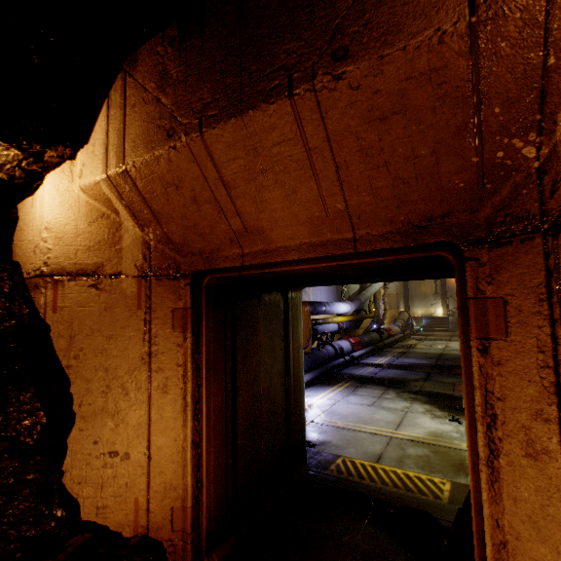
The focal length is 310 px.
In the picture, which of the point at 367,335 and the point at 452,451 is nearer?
the point at 452,451

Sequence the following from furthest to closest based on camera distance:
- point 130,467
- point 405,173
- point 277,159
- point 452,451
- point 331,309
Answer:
point 331,309 → point 452,451 → point 130,467 → point 277,159 → point 405,173

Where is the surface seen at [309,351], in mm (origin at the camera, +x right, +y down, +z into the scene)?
(924, 2286, 10035)

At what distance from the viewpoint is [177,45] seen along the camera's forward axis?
6.63 feet

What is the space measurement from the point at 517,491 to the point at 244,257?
1.95 meters

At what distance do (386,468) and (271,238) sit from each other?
370 cm

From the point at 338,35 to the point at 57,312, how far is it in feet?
8.83

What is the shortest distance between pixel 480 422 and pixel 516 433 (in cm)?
14

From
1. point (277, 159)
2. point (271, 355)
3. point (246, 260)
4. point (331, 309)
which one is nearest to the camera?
point (277, 159)

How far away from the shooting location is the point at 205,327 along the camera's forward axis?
8.62ft

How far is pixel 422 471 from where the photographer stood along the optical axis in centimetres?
407

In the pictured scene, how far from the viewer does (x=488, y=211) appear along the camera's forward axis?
152 centimetres

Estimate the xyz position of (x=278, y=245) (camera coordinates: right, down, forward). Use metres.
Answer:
(-0.02, -0.24, 2.16)

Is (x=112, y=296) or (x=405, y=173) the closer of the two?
(x=405, y=173)

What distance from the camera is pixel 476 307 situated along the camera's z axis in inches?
60.5

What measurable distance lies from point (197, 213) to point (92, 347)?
4.57 ft

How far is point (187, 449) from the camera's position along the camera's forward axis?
2472 mm

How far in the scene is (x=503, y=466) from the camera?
1.43m

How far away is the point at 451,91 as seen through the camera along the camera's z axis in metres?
1.30

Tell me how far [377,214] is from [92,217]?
2.28 meters

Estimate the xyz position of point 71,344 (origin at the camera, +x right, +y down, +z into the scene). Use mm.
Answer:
(-1675, 513, 2487)

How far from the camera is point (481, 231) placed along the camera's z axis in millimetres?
1547

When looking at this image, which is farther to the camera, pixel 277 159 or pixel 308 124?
pixel 277 159
